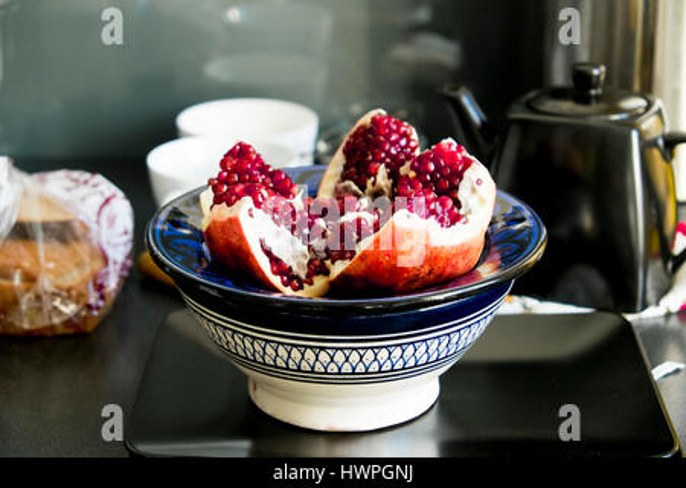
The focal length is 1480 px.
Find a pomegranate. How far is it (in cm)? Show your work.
Location: (354, 214)
Endpoints: (205, 226), (494, 199)
Size in pixels = √((494 - 205)² + (226 - 199)²) = 290 px
True size ≈ 12.6 cm
Depth = focal length · true size / size in pixels = 1480 · 12.6 / 290 = 64.3 cm
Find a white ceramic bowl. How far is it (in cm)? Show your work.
Location: (201, 162)
Endpoints: (148, 173), (291, 150)
Size in pixels = √((291 - 148)² + (173 - 150)²) = 145 px
True size ≈ 8.9 cm
Depth = focal length · true size / size in pixels = 1480 · 8.9 / 145 = 90.8 cm
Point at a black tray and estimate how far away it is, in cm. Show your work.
Location: (455, 424)
Endpoints: (134, 410), (656, 392)
Size in pixels = √((656 - 134)² + (410 - 392)²) = 522 px
True size ≈ 24.2 cm
Depth = focal length · true size / size in pixels = 1480 · 24.2 / 522 = 68.6 cm
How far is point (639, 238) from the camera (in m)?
0.781
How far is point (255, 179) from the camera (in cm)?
64.8
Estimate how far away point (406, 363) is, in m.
0.633
